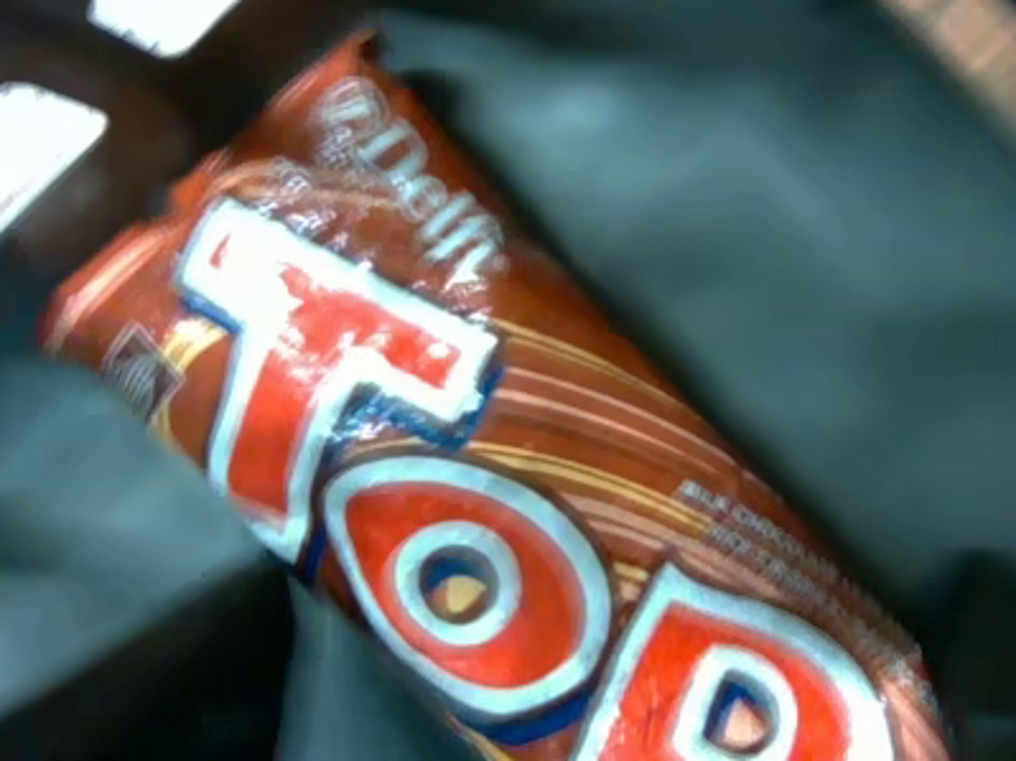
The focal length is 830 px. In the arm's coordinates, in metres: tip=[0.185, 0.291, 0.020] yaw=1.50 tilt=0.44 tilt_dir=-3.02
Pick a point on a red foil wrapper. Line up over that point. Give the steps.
Red foil wrapper: pixel (446, 441)
Going straight down, the gripper lands at: (606, 596)
Gap right in the picture ≈ -0.015 m
Gap up in the picture ≈ 0.019 m
Picture right, in the arm's axes = (cos(yaw), sin(yaw)) = (cos(1.50), sin(1.50)) = (0.071, 0.997)
Picture up, in the arm's axes = (-sin(yaw), cos(yaw)) = (-0.997, 0.071)
Move = gap right * picture right + gap up * picture up = -0.015 * (0.071, 0.997) + 0.019 * (-0.997, 0.071) = (-0.020, -0.014) m
New position = tip + move = (0.185, 0.291) + (-0.020, -0.014) = (0.165, 0.277) m
Length of the move = sqrt((-0.020)^2 + (-0.014)^2) = 0.024 m
Lined up to begin with (within 0.02 m)? 0.024 >= 0.02, so no
